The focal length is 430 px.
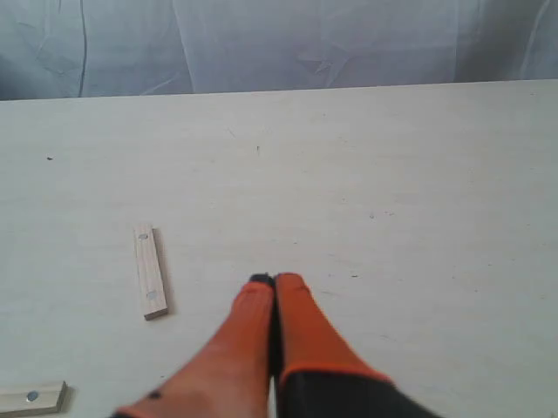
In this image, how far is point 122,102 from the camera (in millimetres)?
700

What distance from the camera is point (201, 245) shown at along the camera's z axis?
405 mm

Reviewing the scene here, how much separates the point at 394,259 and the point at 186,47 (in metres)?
0.56

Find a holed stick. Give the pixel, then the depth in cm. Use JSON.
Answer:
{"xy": [149, 271], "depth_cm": 38.2}

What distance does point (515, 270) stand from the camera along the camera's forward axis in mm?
351

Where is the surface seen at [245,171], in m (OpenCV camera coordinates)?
(-0.038, -0.024, 0.503)

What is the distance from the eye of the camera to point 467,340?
0.995 ft

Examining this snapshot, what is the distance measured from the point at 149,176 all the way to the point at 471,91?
1.537ft

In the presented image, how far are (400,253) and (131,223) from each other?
0.869 feet

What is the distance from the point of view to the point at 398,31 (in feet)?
2.33

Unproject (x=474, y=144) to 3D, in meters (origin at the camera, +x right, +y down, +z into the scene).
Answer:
(0.232, -0.055, 0.511)

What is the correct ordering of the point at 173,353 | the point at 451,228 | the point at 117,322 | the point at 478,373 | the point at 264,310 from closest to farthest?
1. the point at 264,310
2. the point at 478,373
3. the point at 173,353
4. the point at 117,322
5. the point at 451,228

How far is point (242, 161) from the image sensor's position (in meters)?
0.52

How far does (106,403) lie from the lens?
28.7 cm

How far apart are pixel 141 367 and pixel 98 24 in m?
0.64

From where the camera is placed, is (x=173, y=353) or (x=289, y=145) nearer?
(x=173, y=353)

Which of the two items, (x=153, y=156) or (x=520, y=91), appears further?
(x=520, y=91)

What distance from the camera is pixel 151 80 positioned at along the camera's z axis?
800 millimetres
